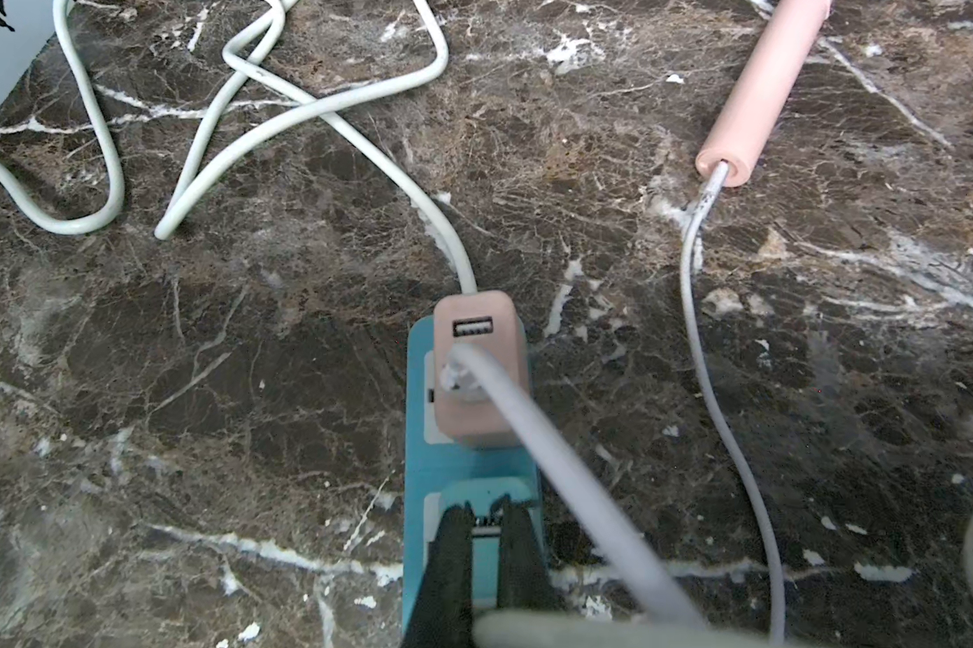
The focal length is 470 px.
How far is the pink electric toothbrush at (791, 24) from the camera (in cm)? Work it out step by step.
Physical span ≈ 2.5 cm
Opposite edges: (772, 15), (818, 38)
Span in pixels = √((818 − 772)² + (38 − 15)²) = 51 px
Distance from the camera = focal length × physical span / span in pixels = 470 × 2.5 / 51 = 23.0 cm
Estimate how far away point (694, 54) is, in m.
0.27
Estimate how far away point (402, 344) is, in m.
0.23
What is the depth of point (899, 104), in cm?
23.6
